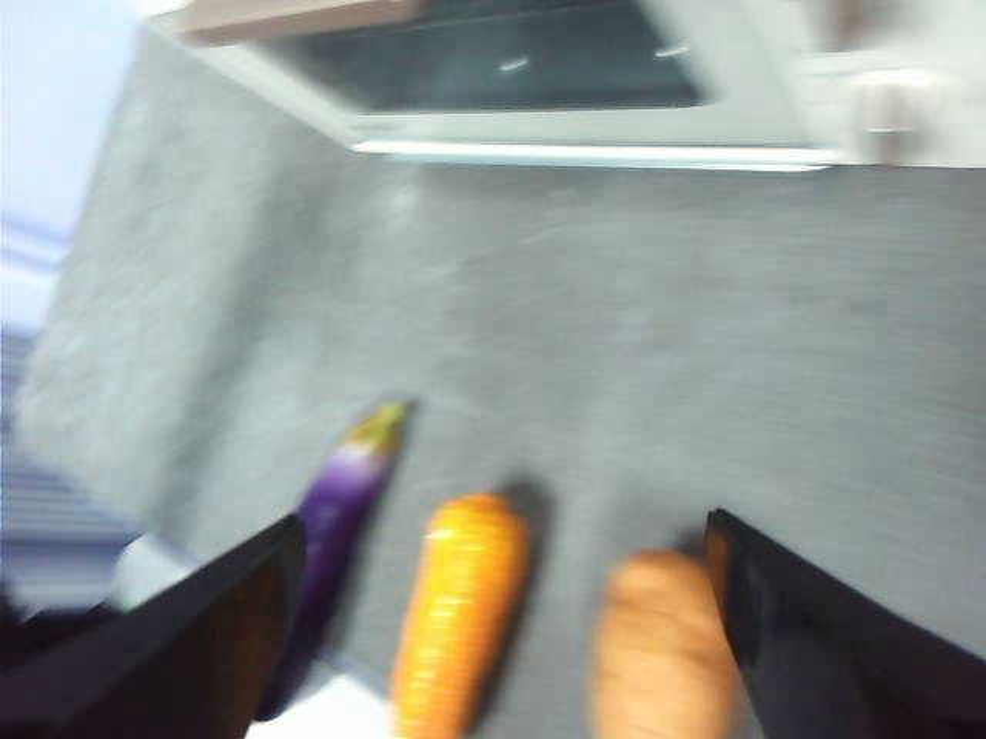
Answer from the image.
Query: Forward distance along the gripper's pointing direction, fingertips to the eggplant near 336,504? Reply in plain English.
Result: Roughly 24.6 cm.
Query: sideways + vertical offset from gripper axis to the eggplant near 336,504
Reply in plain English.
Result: Move 9.9 cm to the left and 14.9 cm down.
